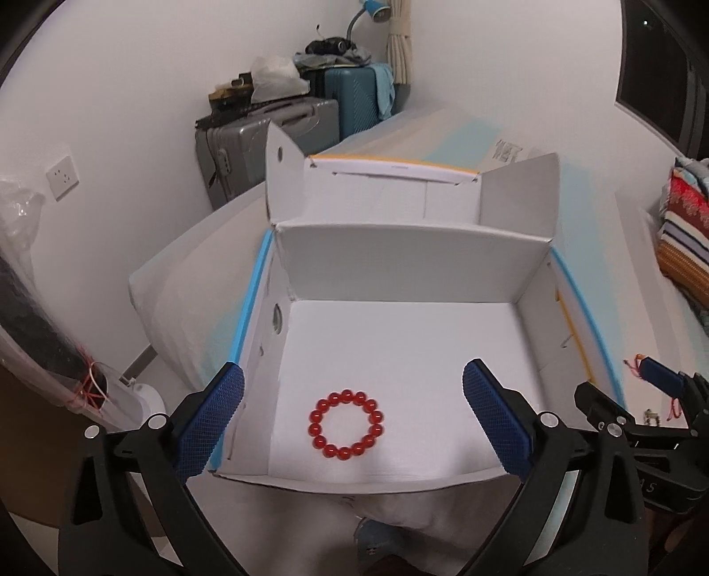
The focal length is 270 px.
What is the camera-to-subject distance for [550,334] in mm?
268

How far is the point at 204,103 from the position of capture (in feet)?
2.034

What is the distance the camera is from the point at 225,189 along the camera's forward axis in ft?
2.360

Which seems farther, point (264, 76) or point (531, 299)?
point (264, 76)

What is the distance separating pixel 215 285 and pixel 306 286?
0.490ft

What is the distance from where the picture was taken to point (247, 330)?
0.643ft

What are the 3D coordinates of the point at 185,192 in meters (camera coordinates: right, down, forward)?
(-0.554, -0.326, 0.736)

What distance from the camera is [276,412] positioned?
0.852ft

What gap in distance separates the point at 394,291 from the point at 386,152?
569 mm

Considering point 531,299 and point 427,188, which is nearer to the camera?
point 531,299

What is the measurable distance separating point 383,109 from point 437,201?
78.5cm

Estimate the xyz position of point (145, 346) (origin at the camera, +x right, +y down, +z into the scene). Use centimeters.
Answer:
(-79.5, 21.2, 81.0)

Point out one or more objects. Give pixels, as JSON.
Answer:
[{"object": "red bead bracelet", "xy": [346, 424]}]

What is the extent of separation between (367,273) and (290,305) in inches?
4.27

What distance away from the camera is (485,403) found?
8.5 cm

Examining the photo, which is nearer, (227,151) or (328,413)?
(328,413)

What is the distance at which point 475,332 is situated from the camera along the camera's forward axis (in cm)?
32.5

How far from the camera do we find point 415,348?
31.2 cm
